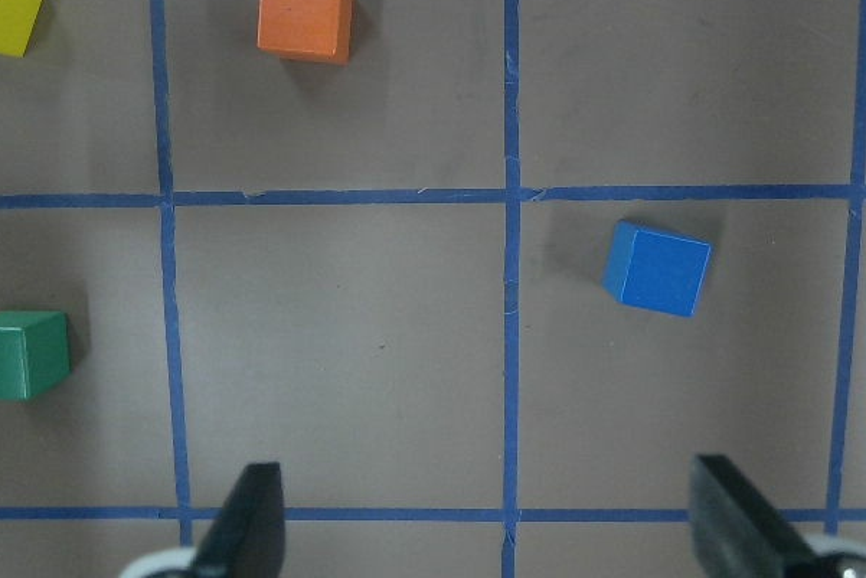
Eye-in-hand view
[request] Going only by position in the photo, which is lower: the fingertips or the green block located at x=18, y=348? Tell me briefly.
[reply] The fingertips are lower in the photo.
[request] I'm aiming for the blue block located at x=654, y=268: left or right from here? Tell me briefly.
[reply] Right.
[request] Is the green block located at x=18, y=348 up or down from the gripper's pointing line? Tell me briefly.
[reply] It's down in the gripper's frame.
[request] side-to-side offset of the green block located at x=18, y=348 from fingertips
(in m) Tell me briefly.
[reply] 0.287 m left, roughly.
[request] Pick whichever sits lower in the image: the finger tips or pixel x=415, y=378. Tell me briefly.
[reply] In the image, the finger tips appear lower than pixel x=415, y=378.
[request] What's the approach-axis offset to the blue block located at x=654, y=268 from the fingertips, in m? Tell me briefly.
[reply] It's 0.264 m.
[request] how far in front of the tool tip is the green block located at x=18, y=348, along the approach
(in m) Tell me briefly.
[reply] Looks like 0.277 m.
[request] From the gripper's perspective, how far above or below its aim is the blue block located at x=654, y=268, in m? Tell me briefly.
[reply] Jog 0.006 m up.
